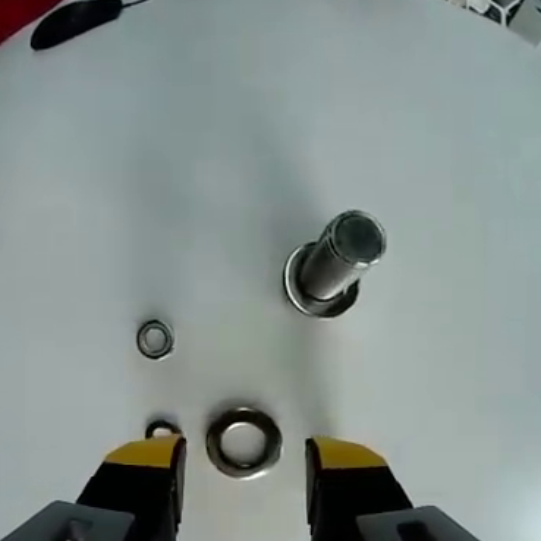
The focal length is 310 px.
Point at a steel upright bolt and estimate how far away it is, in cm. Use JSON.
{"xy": [335, 260], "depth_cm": 9.0}
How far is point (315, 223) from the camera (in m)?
0.15
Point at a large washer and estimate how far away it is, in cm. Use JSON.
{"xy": [241, 440], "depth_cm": 14.0}
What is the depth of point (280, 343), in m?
0.15
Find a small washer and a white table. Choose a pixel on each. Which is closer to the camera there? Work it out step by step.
Small washer: pixel (154, 340), depth ≈ 15.0 cm
White table: pixel (71, 170), depth ≈ 17.2 cm
Compare the depths: 15.0 < 17.2
Answer: small washer
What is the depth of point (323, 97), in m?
0.17
